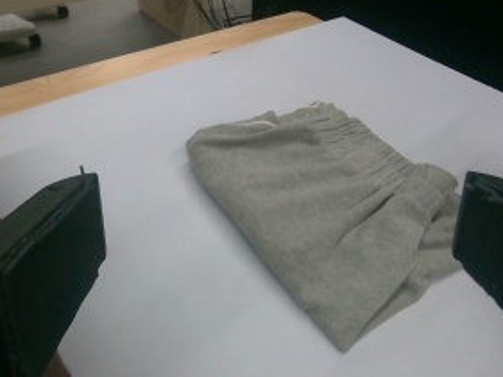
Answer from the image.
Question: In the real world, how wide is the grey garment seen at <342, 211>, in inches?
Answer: ~9 inches.

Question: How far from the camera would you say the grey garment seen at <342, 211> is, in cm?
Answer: ~32 centimetres.

